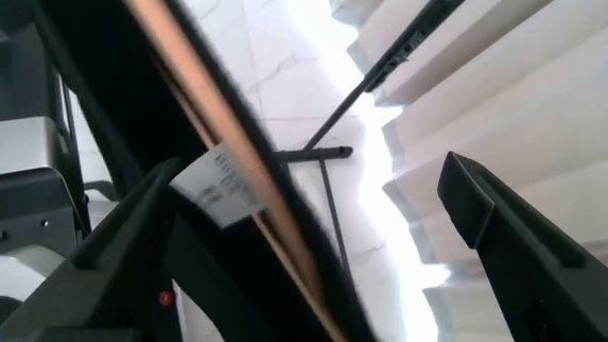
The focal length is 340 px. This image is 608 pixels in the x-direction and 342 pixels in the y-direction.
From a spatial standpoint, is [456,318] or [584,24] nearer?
[584,24]

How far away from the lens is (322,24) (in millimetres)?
1418

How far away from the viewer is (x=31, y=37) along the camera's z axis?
0.313 meters

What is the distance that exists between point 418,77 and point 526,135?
0.433 meters

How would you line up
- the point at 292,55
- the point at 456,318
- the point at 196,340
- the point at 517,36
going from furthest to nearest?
the point at 292,55
the point at 456,318
the point at 517,36
the point at 196,340

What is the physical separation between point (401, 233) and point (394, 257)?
0.092 meters

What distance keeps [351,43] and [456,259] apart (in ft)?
3.014

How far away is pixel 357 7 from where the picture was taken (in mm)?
1387

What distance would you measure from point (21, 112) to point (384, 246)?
1.098m

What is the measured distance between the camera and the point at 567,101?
78.6cm

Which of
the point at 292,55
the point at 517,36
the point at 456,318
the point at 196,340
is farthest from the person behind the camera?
the point at 292,55

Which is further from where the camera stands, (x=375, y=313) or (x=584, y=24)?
(x=375, y=313)

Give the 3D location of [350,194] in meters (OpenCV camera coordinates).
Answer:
(0.162, 0.084, 1.225)

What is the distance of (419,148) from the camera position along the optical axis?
119.9cm

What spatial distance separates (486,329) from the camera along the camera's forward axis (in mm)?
1005

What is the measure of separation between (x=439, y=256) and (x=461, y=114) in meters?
0.459

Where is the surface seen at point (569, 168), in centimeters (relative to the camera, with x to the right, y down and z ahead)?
(59.1, -0.6, 79.0)

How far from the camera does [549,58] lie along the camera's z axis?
0.821m

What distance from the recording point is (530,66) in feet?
2.831

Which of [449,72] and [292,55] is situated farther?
[292,55]

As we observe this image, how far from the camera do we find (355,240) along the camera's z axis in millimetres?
1177

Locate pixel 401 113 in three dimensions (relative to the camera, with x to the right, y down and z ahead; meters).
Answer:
(0.358, -0.214, 1.291)

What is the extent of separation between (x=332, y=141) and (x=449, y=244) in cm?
51.8
